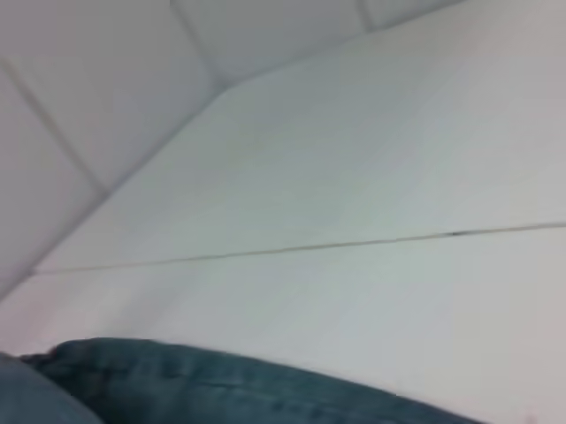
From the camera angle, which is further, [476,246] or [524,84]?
[524,84]

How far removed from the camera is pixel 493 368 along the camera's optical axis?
0.289 meters

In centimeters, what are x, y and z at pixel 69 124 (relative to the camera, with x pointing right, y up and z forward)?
(-35.9, 14.5, 88.5)

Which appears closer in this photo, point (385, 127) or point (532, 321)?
point (532, 321)

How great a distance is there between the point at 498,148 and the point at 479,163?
0.073 ft

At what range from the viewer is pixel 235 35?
1.054 meters

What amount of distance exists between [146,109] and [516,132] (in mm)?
697

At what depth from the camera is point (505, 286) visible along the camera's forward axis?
0.332 m

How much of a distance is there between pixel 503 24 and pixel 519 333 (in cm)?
52.1

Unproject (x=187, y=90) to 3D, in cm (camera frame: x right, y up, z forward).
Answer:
(-19.7, 24.0, 105.0)

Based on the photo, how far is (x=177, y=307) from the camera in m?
0.519

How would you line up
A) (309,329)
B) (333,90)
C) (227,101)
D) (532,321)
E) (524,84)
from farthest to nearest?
1. (227,101)
2. (333,90)
3. (524,84)
4. (309,329)
5. (532,321)

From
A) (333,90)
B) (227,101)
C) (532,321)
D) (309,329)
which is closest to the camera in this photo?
(532,321)

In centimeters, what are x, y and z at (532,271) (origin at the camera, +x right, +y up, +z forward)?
(15.0, -3.6, 33.2)

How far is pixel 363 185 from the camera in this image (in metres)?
0.534

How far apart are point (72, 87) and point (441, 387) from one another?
2.605 ft

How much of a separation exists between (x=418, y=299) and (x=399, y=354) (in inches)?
1.83

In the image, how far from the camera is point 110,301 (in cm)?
60.5

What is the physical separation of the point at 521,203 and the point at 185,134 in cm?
76.4

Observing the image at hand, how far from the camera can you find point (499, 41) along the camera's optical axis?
661 millimetres

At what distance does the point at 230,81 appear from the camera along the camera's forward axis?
3.646 ft

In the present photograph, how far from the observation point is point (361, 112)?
704mm

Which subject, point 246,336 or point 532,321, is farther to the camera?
point 246,336
